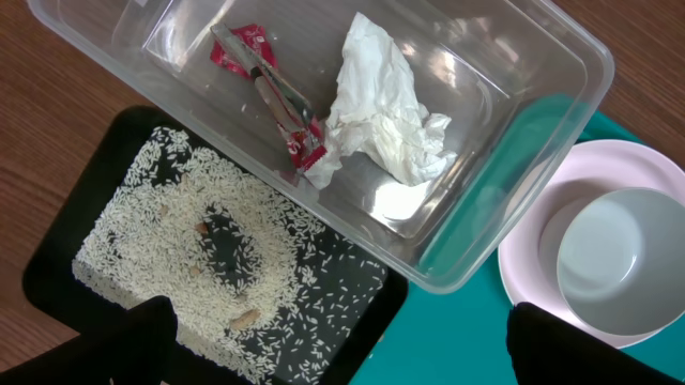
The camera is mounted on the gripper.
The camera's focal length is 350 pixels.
- Could you work out how far sideways the hand needs to shift to line up with the black tray near (58, 294)?
- Left: 25.9 cm
- how far do the fingers have to go forward to get to the black tray near (58, 294)
- ~16.8 cm
- how far left-right is the pale pink plate near (607, 166) relative to the hand
- Right: 23.5 cm
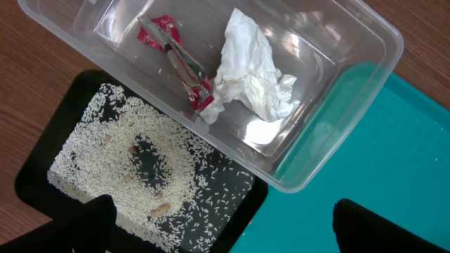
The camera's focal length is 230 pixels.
- Could you work out how far sideways the hand needs to shift to line up with the black tray near (38, 193)?
- Left: 24.3 cm
- how far do the fingers have to go forward to get to the black tray near (38, 193)
- ~15.4 cm
